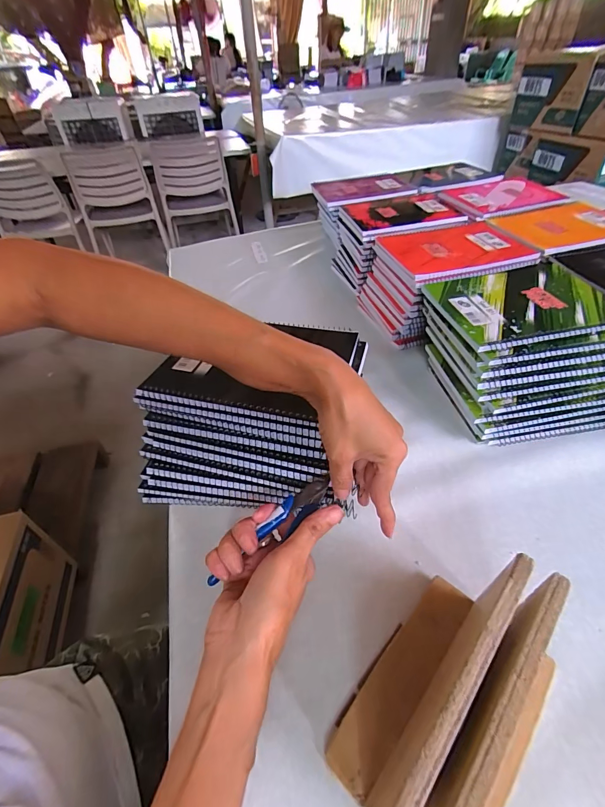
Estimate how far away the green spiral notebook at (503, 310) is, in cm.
45.8
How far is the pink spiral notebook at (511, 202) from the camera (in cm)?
73.3
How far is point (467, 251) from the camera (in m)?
0.572
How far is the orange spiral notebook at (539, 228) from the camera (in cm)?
61.6
